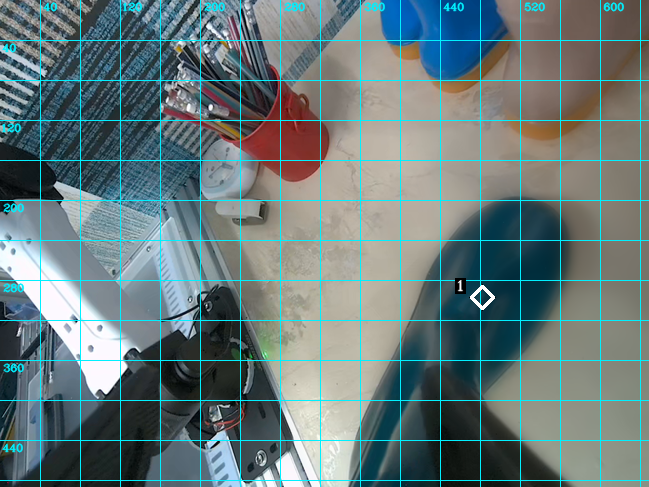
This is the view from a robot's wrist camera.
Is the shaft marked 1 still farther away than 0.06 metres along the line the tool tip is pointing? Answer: Yes.
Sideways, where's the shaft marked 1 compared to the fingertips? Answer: 0.143 metres right.
